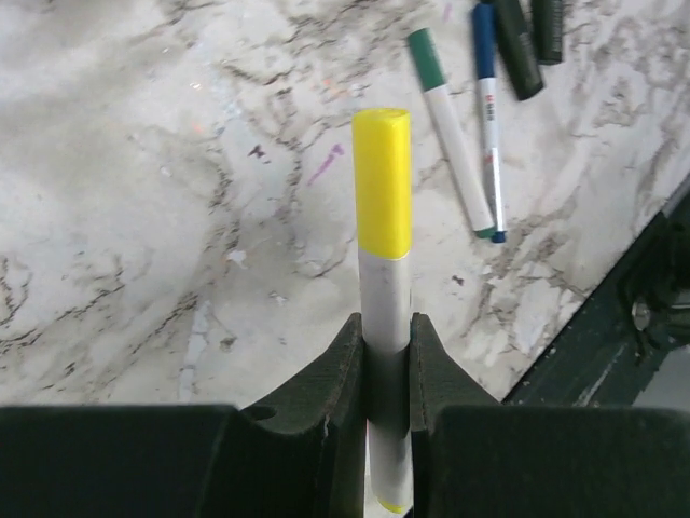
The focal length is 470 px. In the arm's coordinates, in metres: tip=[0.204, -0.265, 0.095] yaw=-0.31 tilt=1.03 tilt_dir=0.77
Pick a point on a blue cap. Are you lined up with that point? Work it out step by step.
Blue cap: pixel (487, 27)
Going straight down, the gripper lands at: (283, 303)
Offset right in the image ~ 0.120 m
Offset up in the image ~ 0.158 m
Image right, in the arm's axes = (cos(yaw), sin(yaw)) = (cos(-0.31), sin(-0.31)) = (0.952, -0.305)
Image up, in the arm's axes = (-sin(yaw), cos(yaw)) = (0.305, 0.952)
Move = offset right * image right + offset up * image up = 0.120 * (0.952, -0.305) + 0.158 * (0.305, 0.952) = (0.162, 0.114) m
Goal = tip + move = (0.204, -0.265) + (0.162, 0.114) = (0.366, -0.151) m
Length of the move = sqrt(0.162**2 + 0.114**2) = 0.198 m
Lined up (within 0.02 m)? 0.198 >= 0.02, so no
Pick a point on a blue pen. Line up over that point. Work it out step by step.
Blue pen: pixel (491, 151)
Going straight down, the gripper lands at: (283, 303)
Offset right in the image ~ 0.129 m
Offset up in the image ~ 0.086 m
Image right, in the arm's axes = (cos(yaw), sin(yaw)) = (cos(-0.31), sin(-0.31)) = (0.952, -0.305)
Image up, in the arm's axes = (-sin(yaw), cos(yaw)) = (0.305, 0.952)
Move = offset right * image right + offset up * image up = 0.129 * (0.952, -0.305) + 0.086 * (0.305, 0.952) = (0.149, 0.043) m
Goal = tip + move = (0.204, -0.265) + (0.149, 0.043) = (0.353, -0.222) m
Length of the move = sqrt(0.149**2 + 0.043**2) = 0.155 m
Lined up before moving (within 0.02 m)? 0.155 >= 0.02, so no
